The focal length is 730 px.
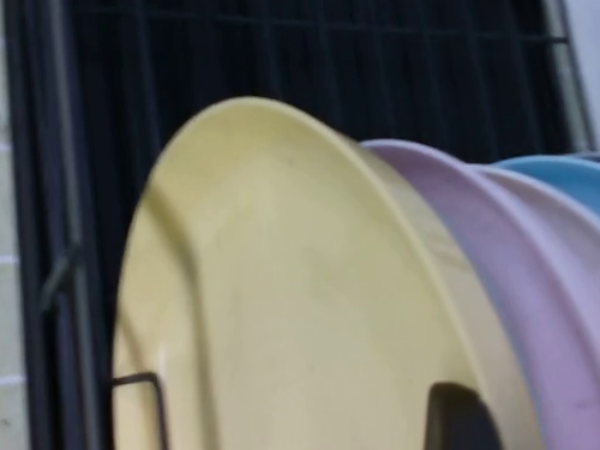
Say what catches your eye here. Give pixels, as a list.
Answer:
- plate (292, 334)

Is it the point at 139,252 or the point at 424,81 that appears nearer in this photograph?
the point at 139,252

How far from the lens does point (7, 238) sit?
0.329m

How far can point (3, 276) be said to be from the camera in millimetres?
323

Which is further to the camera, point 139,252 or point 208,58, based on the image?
point 208,58

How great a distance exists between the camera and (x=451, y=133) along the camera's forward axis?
40.3 centimetres

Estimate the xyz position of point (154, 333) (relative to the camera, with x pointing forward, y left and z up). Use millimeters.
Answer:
(265, 53, -40)

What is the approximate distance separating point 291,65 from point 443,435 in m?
0.309

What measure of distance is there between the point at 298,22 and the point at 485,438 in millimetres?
329

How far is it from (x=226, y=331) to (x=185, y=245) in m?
0.033

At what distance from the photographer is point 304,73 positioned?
386 millimetres

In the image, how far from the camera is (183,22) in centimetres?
36.9

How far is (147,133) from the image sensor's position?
13.84 inches

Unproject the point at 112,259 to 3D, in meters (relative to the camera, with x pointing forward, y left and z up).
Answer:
(0.330, 0.085, -0.016)

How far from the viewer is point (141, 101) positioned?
35.4cm

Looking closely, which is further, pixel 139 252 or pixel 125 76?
pixel 125 76

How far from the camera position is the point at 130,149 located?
1.136 ft

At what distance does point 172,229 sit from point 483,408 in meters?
0.161
